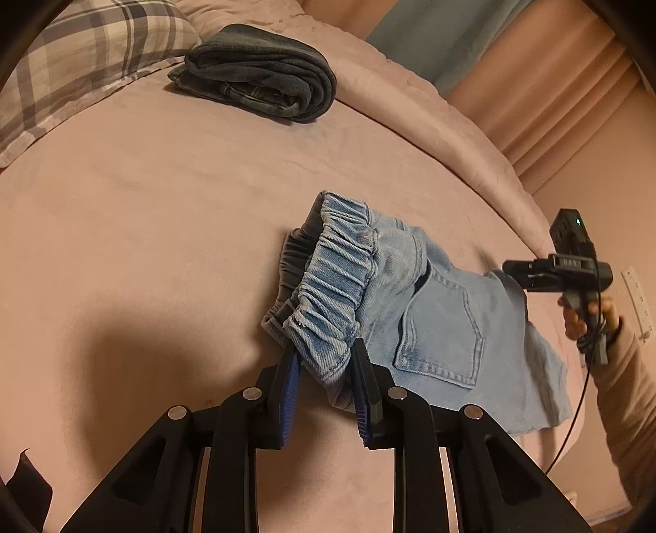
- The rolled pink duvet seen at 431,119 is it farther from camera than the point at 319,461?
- Yep
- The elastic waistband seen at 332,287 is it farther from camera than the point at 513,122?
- Nope
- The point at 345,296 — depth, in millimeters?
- The depth is 116 mm.
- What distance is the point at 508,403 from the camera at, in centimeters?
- 22.0 cm, roughly.
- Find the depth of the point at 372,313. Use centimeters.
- About 13.0 cm from the camera.
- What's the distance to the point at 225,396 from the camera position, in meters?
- Close to 0.117 m.
